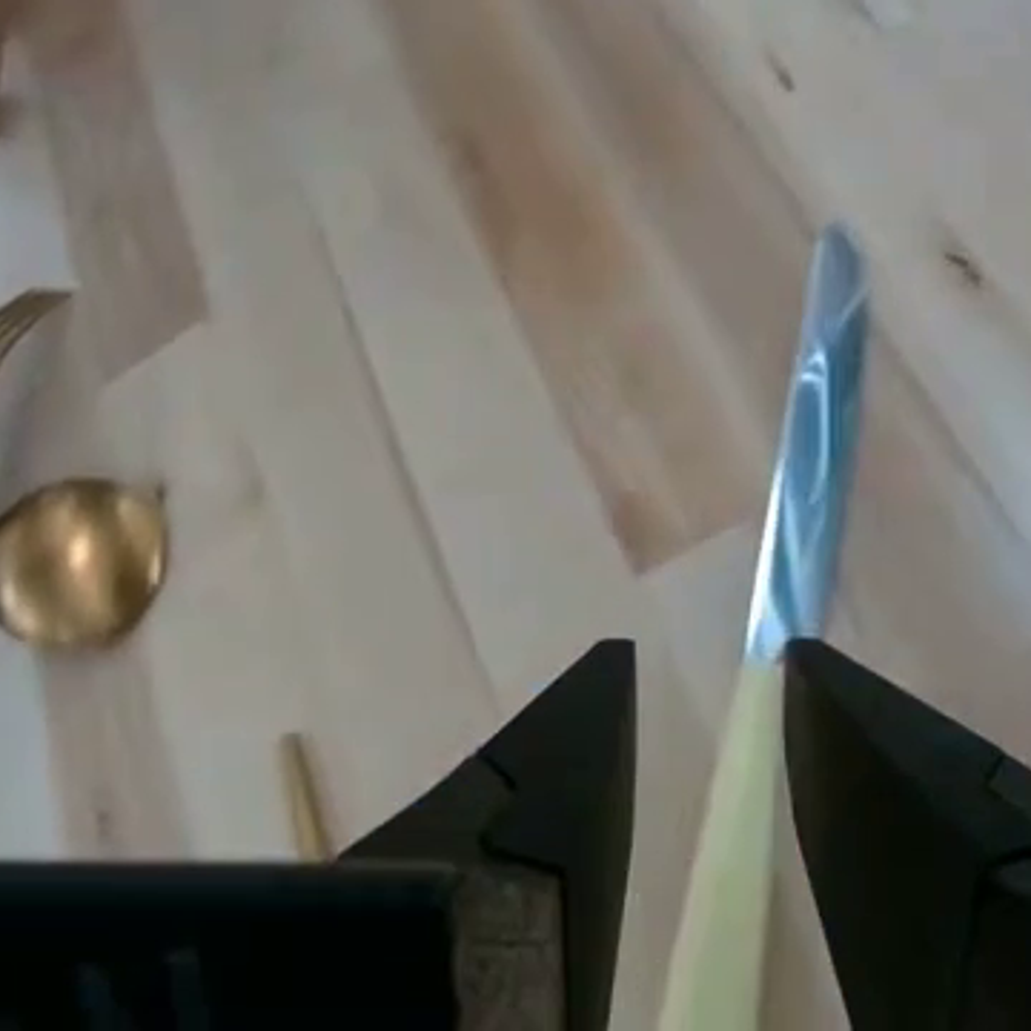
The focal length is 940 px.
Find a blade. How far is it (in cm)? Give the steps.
Pixel: (814, 471)
Edges: (781, 651), (853, 248)
Span in pixels = sqrt((853 - 781)**2 + (651 - 248)**2) = 409 px
True span ~ 9.9 cm
Depth = focal length * true span / span in pixels = 940 * 9.9 / 409 = 22.8 cm
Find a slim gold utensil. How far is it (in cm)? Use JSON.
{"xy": [299, 777], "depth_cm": 23.5}
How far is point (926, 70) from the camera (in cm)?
23.4
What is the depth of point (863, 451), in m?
0.212
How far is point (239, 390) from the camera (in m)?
0.279
